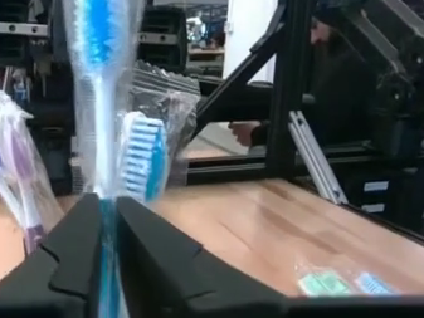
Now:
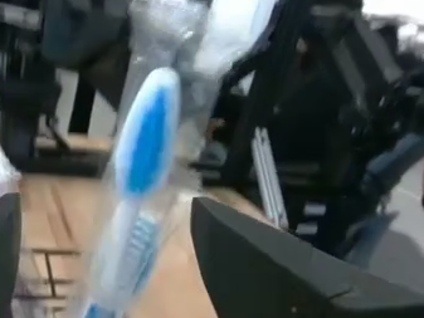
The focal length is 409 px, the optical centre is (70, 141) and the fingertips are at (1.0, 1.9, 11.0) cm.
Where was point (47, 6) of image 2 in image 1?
[53, 20]
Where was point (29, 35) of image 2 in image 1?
[42, 50]
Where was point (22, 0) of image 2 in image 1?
[30, 20]
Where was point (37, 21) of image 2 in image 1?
[46, 32]
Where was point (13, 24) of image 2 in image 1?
[23, 34]
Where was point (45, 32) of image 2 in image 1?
[54, 39]
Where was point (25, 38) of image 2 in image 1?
[40, 56]
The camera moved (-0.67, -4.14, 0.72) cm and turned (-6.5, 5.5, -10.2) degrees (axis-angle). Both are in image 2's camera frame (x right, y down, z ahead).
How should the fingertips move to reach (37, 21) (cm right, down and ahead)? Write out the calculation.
Match in image 1: (46, 32)
Lens distortion: small
With the camera's turn undone = (46, 32) rotated by (6.5, -5.5, 10.2) degrees = (30, -27)
Disparity in y = -27 - 21 = -48 px
Pixels from centre = -27 - 141 = -168 px
Depth = (focal length * move down - pixels from centre * move ahead) / disparity = (409 * (-4.14) - (-168) * 0.72) / (-48) = (-1693.26 - (-120.96)) / (-48) = -1572.3 / (-48) = 32.8 cm
Right of the camera = (x - centre x) * depth / focal length = (37 - 70) * 32.8 / 409 = -2.6 cm
Down from the camera = (y - centre y) * depth / focal length = (21 - 141) * 32.8 / 409 = -9.6 cm
From the fingertips = (right, down, depth) - fingertips = (-2.6, -9.6, 32.8) - (1.0, 1.9, 11.0) = (-3.6, -11.5, 21.8) cm
Between the fingers? no
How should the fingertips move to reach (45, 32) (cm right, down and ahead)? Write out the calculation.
Match in image 1: (54, 39)
Lens distortion: small
With the camera's turn undone = (54, 39) rotated by (6.5, -5.5, 10.2) degrees = (37, -17)
Disparity in y = -17 - 32 = -49 px
Pixels from centre = -17 - 141 = -158 px
Depth = (focal length * move down - pixels from centre * move ahead) / disparity = (409 * (-4.14) - (-158) * 0.72) / (-49) = (-1693.26 - (-113.76)) / (-49) = -1579.5 / (-49) = 32.2 cm
Right of the camera = (x - centre x) * depth / focal length = (45 - 70) * 32.2 / 409 = -2.0 cm
Down from the camera = (y - centre y) * depth / focal length = (32 - 141) * 32.2 / 409 = -8.6 cm
From the fingertips = (right, down, depth) - fingertips = (-2.0, -8.6, 32.2) - (1.0, 1.9, 11.0) = (-3.0, -10.5, 21.2) cm
Between the fingers? no
